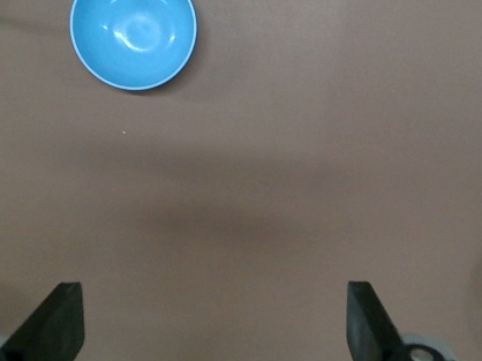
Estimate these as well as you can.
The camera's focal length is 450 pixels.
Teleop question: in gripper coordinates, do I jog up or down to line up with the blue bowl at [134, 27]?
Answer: It's up in the gripper's frame.
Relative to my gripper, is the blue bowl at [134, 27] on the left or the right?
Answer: That's left.
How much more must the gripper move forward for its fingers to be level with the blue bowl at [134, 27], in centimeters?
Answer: 36.1 centimeters in the pointing direction.
